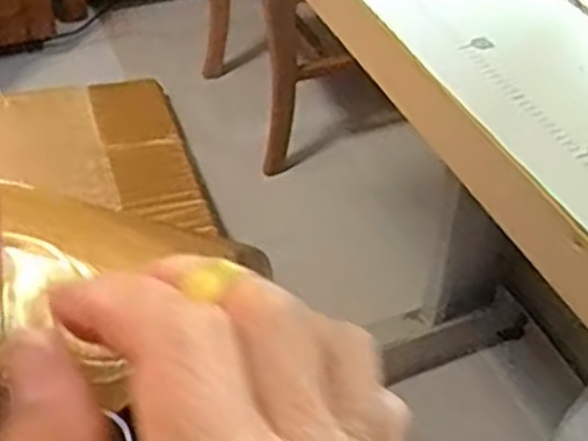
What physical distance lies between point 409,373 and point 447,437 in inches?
4.10

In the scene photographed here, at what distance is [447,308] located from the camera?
110.8cm

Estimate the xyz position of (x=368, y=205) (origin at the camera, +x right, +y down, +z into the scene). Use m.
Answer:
(0.135, -0.028, 1.488)

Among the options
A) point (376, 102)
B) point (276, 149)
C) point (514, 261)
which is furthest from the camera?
point (376, 102)

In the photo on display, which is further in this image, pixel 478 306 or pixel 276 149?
pixel 276 149

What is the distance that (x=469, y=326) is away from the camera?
1.144 m

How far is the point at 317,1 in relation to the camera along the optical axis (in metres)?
0.536

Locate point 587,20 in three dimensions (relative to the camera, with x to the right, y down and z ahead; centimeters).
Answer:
(16.0, -10.9, 44.9)

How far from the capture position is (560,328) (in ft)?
3.415

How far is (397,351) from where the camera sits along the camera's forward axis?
112.6 centimetres

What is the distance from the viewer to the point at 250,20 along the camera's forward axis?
1734 mm

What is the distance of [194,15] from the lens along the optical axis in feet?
5.894

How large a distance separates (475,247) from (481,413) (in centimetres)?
24.6

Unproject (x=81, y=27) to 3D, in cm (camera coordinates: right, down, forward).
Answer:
(-48.2, -43.9, 185.6)

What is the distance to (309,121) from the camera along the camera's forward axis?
1.574 meters

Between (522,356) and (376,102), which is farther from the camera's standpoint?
(376,102)

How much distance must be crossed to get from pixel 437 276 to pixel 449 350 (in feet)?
0.405

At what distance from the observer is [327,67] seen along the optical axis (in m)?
1.392

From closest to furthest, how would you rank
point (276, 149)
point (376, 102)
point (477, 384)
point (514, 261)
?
1. point (514, 261)
2. point (477, 384)
3. point (276, 149)
4. point (376, 102)

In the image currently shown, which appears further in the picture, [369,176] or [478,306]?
[369,176]

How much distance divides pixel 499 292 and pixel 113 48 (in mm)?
1067

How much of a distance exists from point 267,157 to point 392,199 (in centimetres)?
24.2

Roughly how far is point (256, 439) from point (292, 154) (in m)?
1.377
